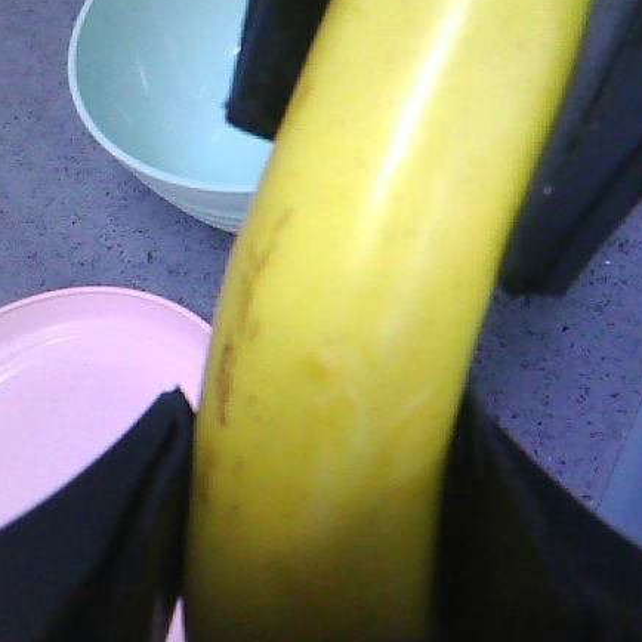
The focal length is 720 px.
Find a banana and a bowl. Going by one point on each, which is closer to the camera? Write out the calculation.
Banana: pixel (361, 277), depth ≈ 8.9 cm
Bowl: pixel (157, 30), depth ≈ 36.9 cm
Comparison: 8.9 < 36.9
Answer: banana
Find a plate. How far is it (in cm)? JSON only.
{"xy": [31, 389], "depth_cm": 34.7}
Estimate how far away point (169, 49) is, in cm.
37.7
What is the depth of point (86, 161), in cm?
42.7
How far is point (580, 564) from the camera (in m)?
0.073
